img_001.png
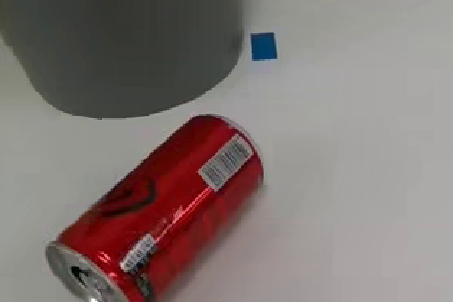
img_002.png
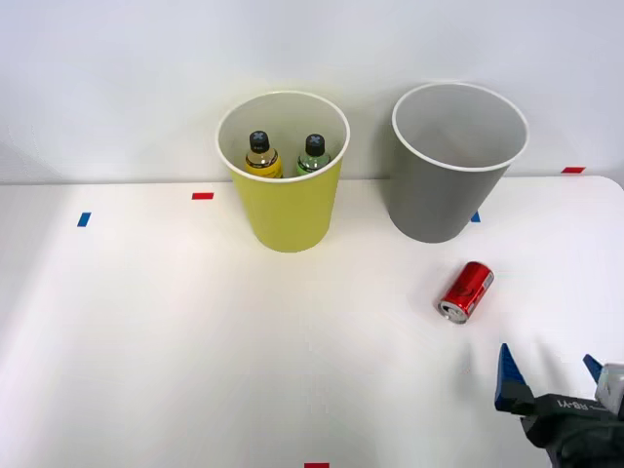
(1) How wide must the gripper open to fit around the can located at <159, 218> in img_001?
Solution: about 0.049 m
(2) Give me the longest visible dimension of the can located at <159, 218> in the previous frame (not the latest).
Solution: about 0.111 m
